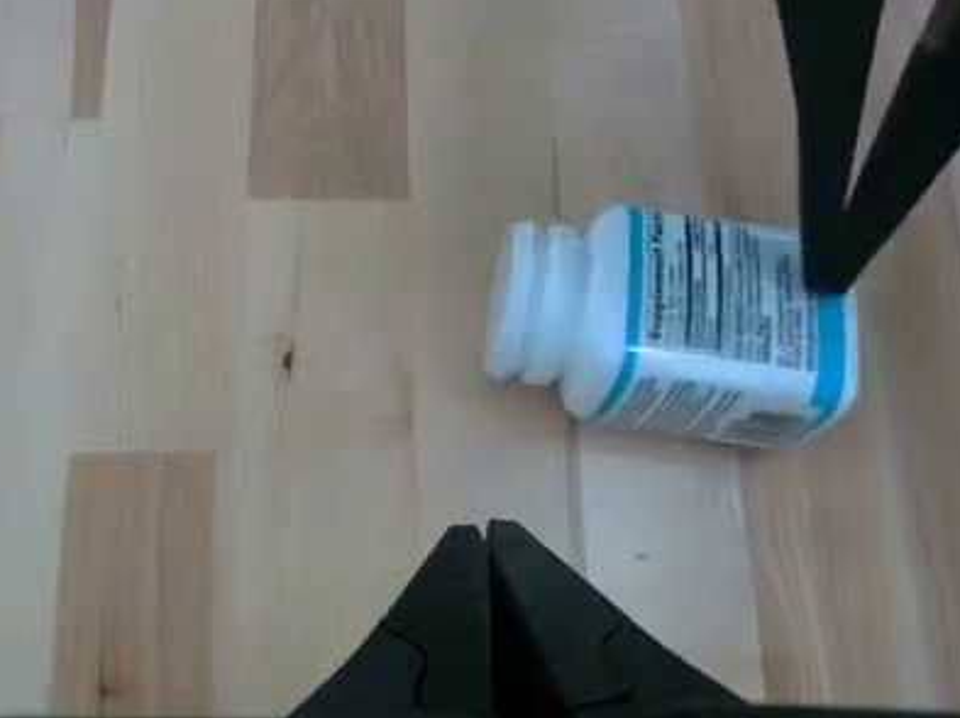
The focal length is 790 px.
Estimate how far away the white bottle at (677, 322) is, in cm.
19.0
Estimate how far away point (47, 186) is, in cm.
22.5
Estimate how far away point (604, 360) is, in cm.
18.9
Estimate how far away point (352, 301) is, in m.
0.220
